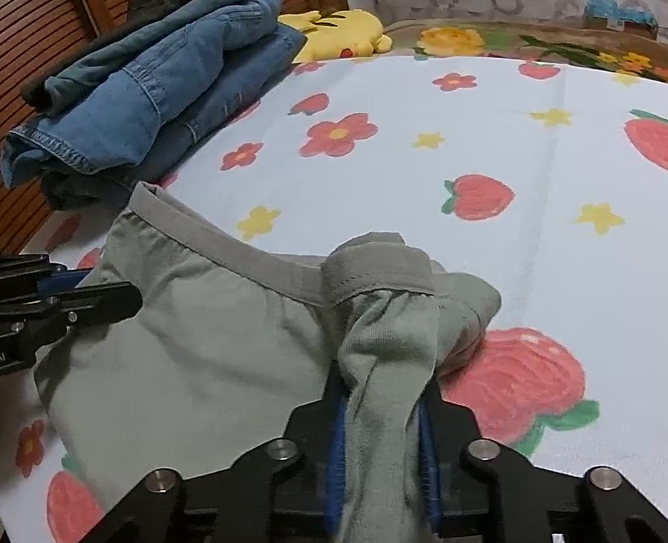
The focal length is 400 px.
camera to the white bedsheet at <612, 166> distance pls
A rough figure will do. ~18 centimetres.
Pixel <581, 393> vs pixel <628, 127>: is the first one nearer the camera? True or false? True.
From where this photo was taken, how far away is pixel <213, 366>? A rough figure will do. ~16 centimetres.
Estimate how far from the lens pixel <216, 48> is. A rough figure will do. ~29 centimetres.
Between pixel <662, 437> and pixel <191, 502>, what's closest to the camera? Pixel <191, 502>.
